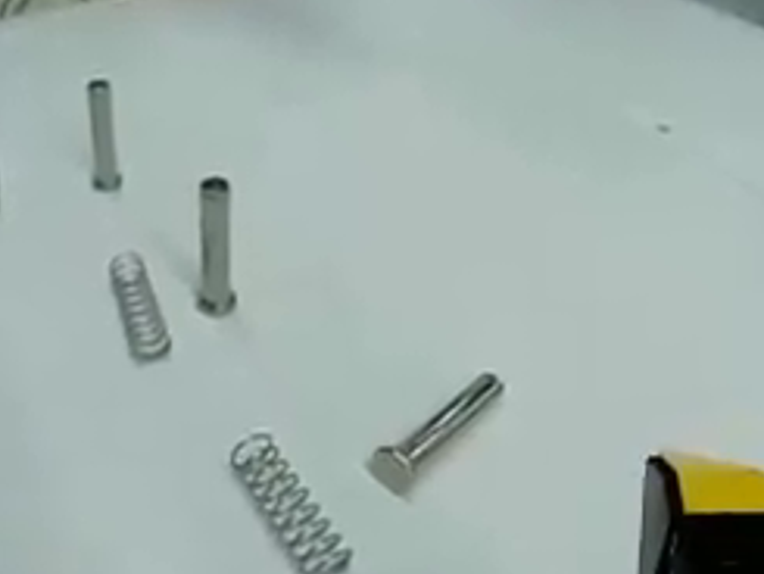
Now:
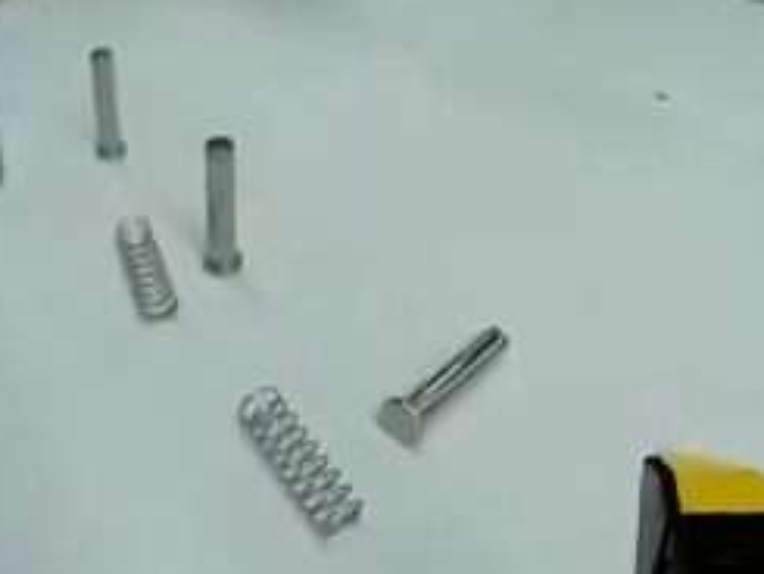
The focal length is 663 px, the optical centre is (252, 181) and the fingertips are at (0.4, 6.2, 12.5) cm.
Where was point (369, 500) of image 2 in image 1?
[358, 550]
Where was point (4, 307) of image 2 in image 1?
out of view
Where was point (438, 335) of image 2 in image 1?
[433, 380]
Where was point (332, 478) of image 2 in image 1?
[322, 527]
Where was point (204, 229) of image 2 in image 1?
[198, 268]
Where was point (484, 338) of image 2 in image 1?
[479, 384]
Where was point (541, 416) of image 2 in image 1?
[535, 461]
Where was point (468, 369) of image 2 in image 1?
[463, 416]
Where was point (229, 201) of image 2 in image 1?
[223, 241]
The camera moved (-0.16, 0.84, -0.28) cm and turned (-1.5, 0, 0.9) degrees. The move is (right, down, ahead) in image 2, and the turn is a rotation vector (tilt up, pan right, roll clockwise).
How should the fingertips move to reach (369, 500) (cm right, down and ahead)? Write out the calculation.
Same point in image 1: (358, 550)
Lens distortion: too large to triangulate
Estimated depth ≈ 18.2 cm
Right of the camera ≈ 3.5 cm
Down from the camera ≈ 9.7 cm
From the fingertips = (right, down, depth) − fingertips = (3.5, 9.7, 18.2) − (0.4, 6.2, 12.5) = (3.1, 3.5, 5.7) cm
Would closing now pinch that exact spot? no
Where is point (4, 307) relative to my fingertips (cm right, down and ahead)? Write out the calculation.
Same point in image 1: out of view, so can't triangulate
Estimated depth ≈ 25.2 cm
Right of the camera ≈ -10.1 cm
Down from the camera ≈ 5.1 cm
From the fingertips = (right, down, depth) − fingertips = (-10.1, 5.1, 25.2) − (0.4, 6.2, 12.5) = (-10.5, -1.1, 12.7) cm
Would closing now pinch that exact spot? no
